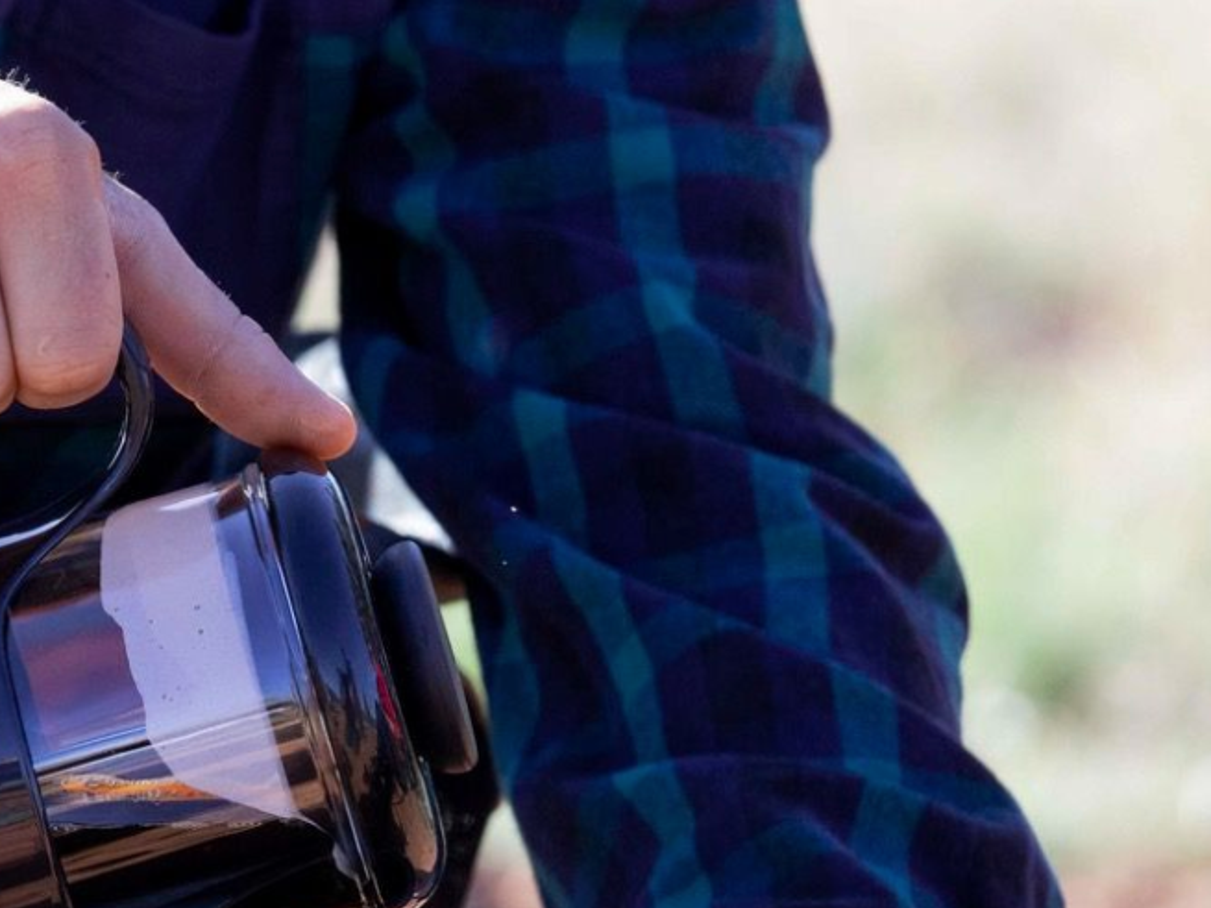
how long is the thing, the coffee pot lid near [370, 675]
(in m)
0.096 m or so.
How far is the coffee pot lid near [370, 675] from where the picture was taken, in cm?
It's roughly 100.5 cm from the lens.
